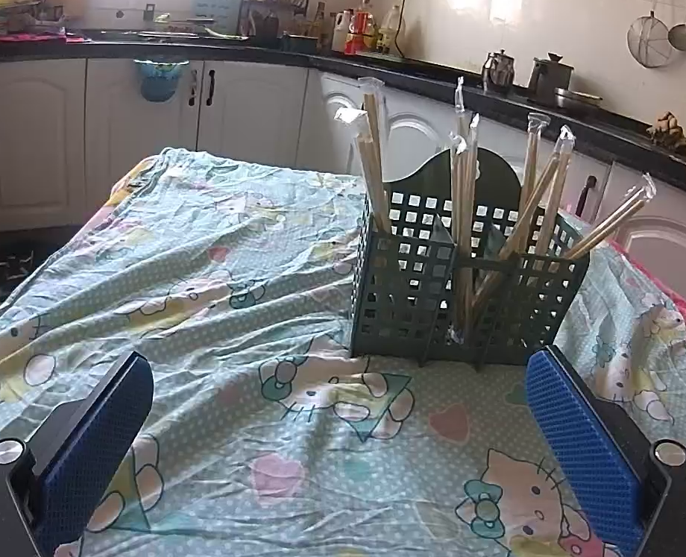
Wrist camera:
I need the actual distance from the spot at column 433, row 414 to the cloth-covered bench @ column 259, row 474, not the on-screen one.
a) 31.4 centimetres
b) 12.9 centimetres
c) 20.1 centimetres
b)
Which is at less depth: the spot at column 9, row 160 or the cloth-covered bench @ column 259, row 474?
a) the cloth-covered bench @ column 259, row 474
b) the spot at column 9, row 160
a)
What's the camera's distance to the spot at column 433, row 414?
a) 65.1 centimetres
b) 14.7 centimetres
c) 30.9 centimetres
c)
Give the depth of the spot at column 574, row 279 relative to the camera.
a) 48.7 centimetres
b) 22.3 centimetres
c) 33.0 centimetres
c)
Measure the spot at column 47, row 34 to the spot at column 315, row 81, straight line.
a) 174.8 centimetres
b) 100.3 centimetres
b)
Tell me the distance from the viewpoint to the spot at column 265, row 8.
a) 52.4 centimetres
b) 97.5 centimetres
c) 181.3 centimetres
c)
